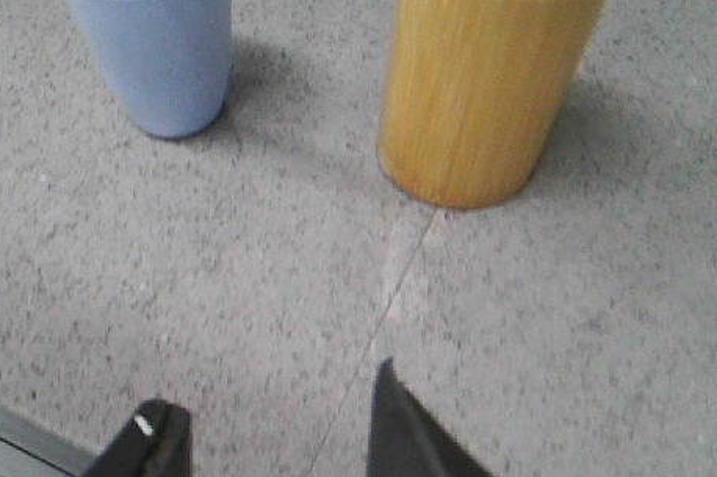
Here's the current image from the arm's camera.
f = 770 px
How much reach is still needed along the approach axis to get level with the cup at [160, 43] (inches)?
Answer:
Around 10 in.
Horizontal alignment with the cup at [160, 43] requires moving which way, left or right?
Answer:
Left.
